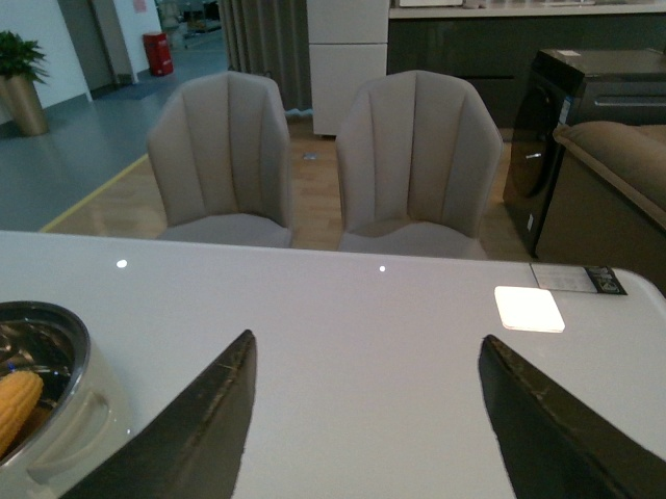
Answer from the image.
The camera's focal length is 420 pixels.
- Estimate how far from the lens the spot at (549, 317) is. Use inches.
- 24.6 in.
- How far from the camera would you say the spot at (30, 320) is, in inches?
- 16.6 in.
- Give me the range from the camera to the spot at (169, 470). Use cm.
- 6.3 cm.
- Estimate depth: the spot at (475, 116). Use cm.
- 107.5 cm.
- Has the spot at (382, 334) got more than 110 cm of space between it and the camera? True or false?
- False.
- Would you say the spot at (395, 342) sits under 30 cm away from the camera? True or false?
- False.
